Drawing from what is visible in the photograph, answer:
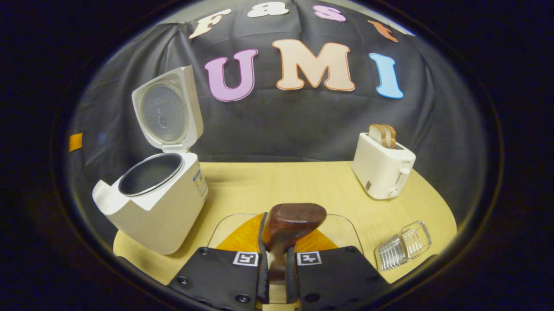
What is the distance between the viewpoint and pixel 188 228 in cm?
22.0

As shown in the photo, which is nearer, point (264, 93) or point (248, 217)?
point (248, 217)

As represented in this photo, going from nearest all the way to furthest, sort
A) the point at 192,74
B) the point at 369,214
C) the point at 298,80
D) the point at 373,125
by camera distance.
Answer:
1. the point at 192,74
2. the point at 369,214
3. the point at 373,125
4. the point at 298,80

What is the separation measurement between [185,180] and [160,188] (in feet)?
0.202

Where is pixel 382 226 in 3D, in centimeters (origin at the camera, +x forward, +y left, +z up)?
(22.8, -26.9, -19.1)

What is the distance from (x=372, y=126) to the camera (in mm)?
366

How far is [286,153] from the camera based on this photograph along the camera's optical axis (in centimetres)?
68.5

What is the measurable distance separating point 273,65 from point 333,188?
2.002 feet

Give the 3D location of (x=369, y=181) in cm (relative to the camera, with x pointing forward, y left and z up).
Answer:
(34.5, -28.4, -7.6)

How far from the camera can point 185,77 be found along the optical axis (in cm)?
18.8

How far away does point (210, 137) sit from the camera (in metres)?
0.678

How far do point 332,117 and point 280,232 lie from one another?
61.7 cm

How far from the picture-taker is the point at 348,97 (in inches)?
19.92

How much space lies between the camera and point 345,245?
0.210 metres

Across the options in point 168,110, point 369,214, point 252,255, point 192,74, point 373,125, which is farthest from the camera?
point 373,125

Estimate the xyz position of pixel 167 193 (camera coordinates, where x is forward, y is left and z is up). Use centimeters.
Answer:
(17.5, 18.5, -6.6)

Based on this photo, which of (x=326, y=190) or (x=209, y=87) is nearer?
(x=326, y=190)

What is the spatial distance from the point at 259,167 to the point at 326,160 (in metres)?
0.345

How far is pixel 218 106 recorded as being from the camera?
593mm

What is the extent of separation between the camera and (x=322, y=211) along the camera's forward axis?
6.9 cm

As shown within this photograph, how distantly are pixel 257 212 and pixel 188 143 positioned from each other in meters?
0.266

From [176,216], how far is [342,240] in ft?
1.121
